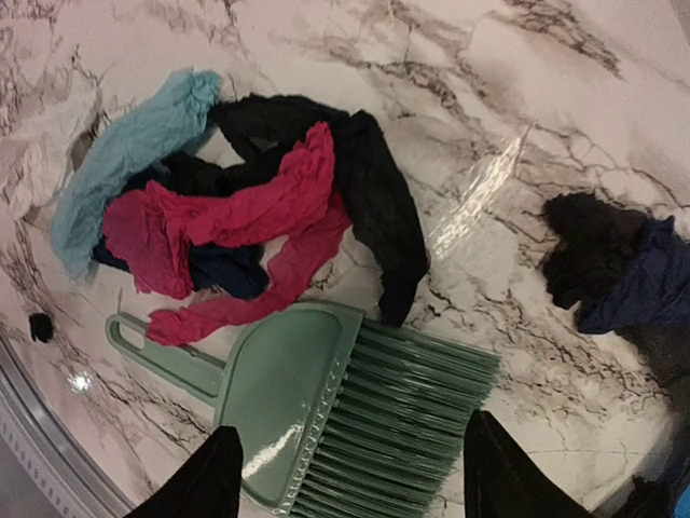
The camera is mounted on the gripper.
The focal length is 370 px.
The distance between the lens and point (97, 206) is 16 cm.
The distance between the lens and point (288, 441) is 16 cm.
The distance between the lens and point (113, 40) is 19 cm.
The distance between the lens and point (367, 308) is 16 cm.
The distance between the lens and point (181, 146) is 17 cm.
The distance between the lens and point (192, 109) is 16 cm.
